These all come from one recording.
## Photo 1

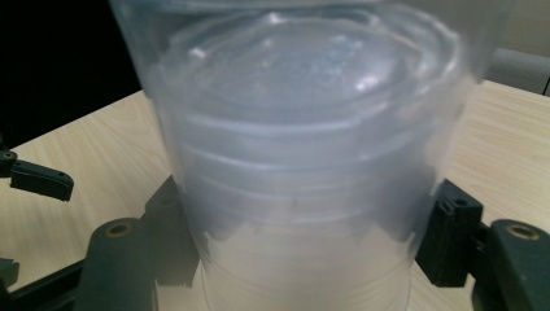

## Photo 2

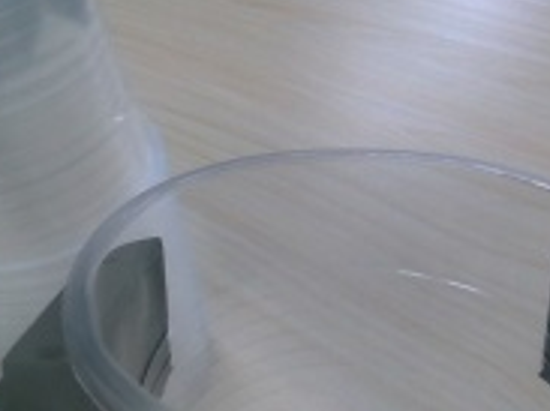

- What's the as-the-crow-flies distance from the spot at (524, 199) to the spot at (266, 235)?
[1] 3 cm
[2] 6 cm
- [2] 6 cm
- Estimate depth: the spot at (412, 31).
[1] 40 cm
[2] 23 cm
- [1] 40 cm
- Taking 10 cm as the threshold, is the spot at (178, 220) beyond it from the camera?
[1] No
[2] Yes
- [2] Yes
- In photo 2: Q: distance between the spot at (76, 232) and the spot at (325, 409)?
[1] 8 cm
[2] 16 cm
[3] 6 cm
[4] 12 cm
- [1] 8 cm
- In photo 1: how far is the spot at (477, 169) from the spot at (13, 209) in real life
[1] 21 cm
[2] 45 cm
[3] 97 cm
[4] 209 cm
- [2] 45 cm
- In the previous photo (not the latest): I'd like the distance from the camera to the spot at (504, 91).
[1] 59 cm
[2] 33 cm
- [2] 33 cm
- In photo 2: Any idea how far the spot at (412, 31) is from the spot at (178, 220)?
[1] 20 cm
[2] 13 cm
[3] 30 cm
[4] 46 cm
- [3] 30 cm
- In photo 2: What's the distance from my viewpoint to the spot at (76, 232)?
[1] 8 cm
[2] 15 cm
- [2] 15 cm
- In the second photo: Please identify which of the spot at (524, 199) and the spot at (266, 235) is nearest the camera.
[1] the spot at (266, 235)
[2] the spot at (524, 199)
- [2] the spot at (524, 199)
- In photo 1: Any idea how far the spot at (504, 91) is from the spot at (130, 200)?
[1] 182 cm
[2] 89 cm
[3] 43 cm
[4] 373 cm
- [3] 43 cm
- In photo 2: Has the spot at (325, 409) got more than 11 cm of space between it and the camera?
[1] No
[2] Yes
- [2] Yes
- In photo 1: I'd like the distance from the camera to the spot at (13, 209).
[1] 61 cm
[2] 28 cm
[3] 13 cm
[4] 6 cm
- [2] 28 cm
